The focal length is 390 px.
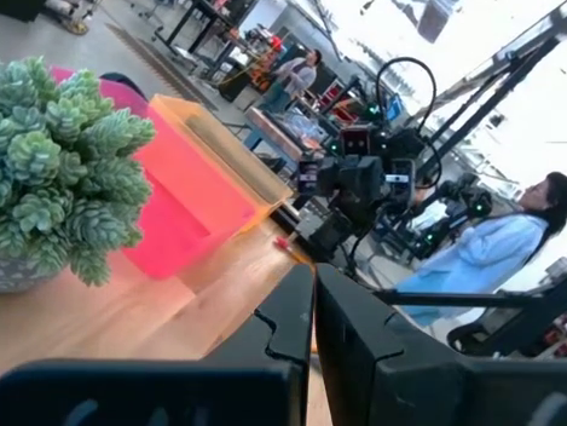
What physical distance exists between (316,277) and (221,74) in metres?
5.504

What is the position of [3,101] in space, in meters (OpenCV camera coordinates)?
(-0.139, -0.055, 0.192)

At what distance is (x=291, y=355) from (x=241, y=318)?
38.2 centimetres

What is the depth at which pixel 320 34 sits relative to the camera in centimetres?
468.7

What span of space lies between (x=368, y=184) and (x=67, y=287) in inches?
15.53

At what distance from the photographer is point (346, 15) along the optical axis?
456.5cm

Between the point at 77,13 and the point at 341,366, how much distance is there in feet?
15.404

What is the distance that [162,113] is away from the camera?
59.8 cm

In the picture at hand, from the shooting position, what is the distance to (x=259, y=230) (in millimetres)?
670

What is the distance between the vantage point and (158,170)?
1.780 ft

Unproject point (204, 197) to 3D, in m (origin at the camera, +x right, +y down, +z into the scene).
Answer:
(-0.107, -0.020, 0.533)

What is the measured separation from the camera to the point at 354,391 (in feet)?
0.229

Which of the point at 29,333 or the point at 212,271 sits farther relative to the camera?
the point at 212,271

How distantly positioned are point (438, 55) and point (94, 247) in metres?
4.780

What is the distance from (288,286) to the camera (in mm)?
88

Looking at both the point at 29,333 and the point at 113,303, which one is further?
the point at 113,303

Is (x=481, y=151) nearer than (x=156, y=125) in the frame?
No

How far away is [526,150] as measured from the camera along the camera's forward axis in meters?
4.123

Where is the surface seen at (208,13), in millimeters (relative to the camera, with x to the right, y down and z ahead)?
(-991, -2628, 5170)

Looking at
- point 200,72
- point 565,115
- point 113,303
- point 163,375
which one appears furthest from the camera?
point 200,72

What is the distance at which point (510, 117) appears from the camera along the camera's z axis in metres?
4.155

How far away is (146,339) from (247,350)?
0.282 metres

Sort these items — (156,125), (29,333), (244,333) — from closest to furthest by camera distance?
1. (244,333)
2. (29,333)
3. (156,125)
